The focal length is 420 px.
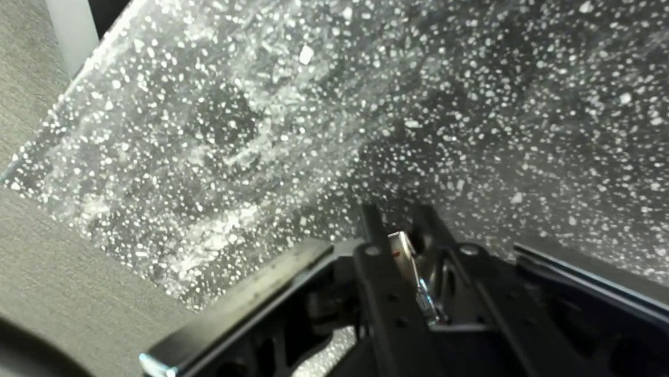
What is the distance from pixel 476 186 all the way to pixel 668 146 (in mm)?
80

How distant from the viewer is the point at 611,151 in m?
0.178

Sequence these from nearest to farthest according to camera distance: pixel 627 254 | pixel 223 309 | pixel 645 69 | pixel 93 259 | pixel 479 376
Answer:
pixel 479 376 → pixel 223 309 → pixel 645 69 → pixel 627 254 → pixel 93 259

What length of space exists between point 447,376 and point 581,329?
0.056m

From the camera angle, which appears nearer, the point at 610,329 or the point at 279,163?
the point at 610,329

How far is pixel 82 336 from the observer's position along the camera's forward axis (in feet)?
3.601

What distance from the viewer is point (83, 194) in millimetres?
187

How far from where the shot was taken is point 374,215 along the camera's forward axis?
16.5 centimetres

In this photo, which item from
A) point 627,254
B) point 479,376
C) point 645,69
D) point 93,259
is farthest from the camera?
point 93,259

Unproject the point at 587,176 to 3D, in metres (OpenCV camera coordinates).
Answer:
(0.110, -0.005, 0.183)

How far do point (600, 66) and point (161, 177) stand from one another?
18.4 centimetres

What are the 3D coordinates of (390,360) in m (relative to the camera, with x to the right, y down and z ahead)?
(0.011, 0.034, 0.083)

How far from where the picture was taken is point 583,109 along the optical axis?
0.169 metres

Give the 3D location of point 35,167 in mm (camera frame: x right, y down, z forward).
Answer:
(-131, -9, 181)

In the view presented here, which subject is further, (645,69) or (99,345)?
(99,345)

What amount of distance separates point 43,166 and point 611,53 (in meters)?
0.236

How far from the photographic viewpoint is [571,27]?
15.5 centimetres

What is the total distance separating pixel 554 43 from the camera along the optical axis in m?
0.158

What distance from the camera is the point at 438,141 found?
174 millimetres

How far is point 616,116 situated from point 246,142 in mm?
151

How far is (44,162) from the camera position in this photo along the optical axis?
0.592ft

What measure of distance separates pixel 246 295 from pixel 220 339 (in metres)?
0.016

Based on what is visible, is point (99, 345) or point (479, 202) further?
point (99, 345)
